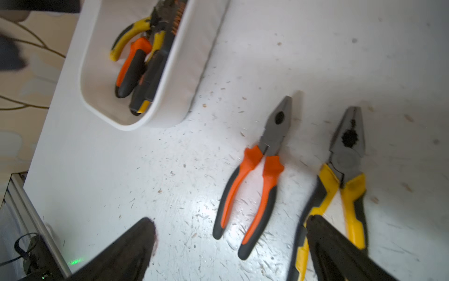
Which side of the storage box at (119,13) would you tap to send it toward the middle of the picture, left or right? Left
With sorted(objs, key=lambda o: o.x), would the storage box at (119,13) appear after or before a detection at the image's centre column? Before
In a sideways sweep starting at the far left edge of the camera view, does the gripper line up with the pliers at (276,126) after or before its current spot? After
